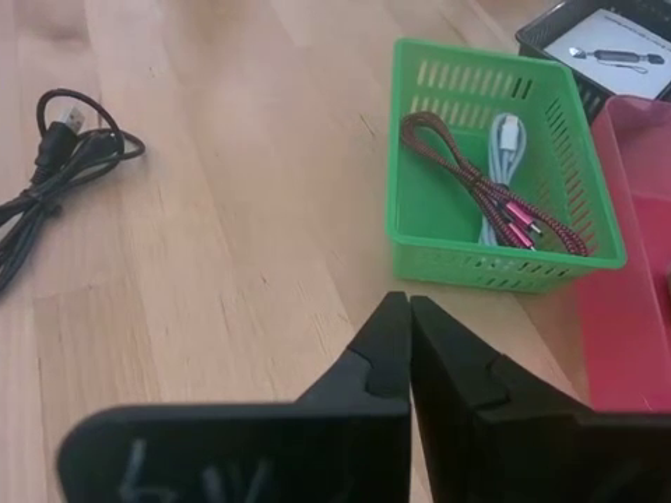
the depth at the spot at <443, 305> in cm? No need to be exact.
24 cm.
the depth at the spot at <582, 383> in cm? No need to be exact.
22 cm.
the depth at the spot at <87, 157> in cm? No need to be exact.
26 cm.
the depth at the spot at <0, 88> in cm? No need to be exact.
31 cm.
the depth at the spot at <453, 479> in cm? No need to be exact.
7 cm.
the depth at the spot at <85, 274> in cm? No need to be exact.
24 cm.
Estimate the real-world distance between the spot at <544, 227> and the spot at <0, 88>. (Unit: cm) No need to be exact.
35 cm.
